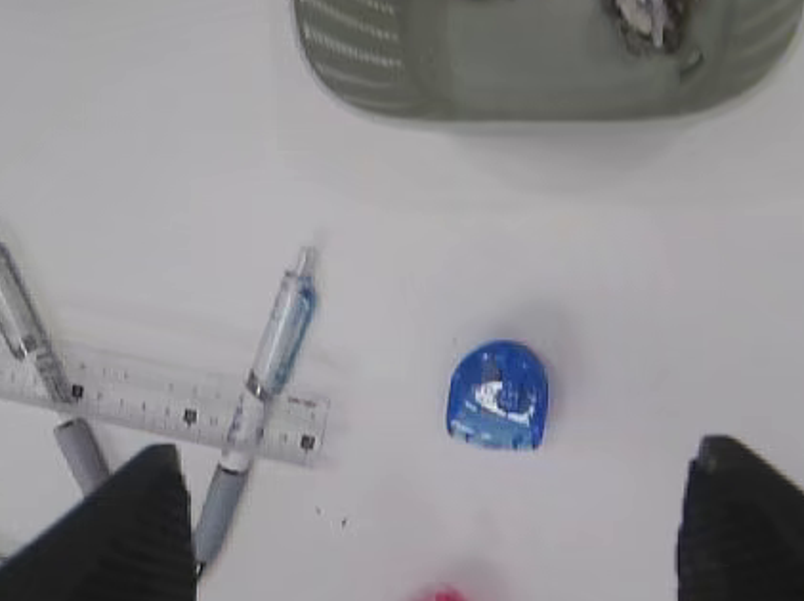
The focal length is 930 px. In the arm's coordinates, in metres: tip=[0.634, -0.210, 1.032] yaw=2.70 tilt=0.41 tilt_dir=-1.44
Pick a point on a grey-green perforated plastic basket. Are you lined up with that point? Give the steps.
Grey-green perforated plastic basket: pixel (411, 48)
Where the gripper would land: (564, 284)
Gap right in the picture ≈ -0.060 m
Gap up in the picture ≈ 0.090 m
Picture right, in the arm's axes = (cos(yaw), sin(yaw)) = (cos(2.70), sin(2.70)) = (-0.904, 0.427)
Picture up, in the arm's axes = (-sin(yaw), cos(yaw)) = (-0.427, -0.904)
Move = gap right * picture right + gap up * picture up = -0.060 * (-0.904, 0.427) + 0.090 * (-0.427, -0.904) = (0.016, -0.107) m
Target = tip + move = (0.634, -0.210) + (0.016, -0.107) = (0.650, -0.317) m
Length of the move = sqrt(0.016^2 + (-0.107)^2) = 0.108 m
Lined up (within 0.02 m)? 0.108 >= 0.02, so no
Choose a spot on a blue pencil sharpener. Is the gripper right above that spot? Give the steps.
Blue pencil sharpener: pixel (501, 392)
Where the gripper would land: (564, 284)
Gap right in the picture ≈ -0.021 m
Gap up in the picture ≈ -0.038 m
Picture right, in the arm's axes = (cos(yaw), sin(yaw)) = (cos(2.70), sin(2.70)) = (-0.904, 0.427)
Picture up, in the arm's axes = (-sin(yaw), cos(yaw)) = (-0.427, -0.904)
Move = gap right * picture right + gap up * picture up = -0.021 * (-0.904, 0.427) + (-0.038) * (-0.427, -0.904) = (0.035, 0.025) m
Target = tip + move = (0.634, -0.210) + (0.035, 0.025) = (0.669, -0.185) m
Length of the move = sqrt(0.035^2 + 0.025^2) = 0.043 m
Lined up (within 0.02 m)? 0.043 >= 0.02, so no
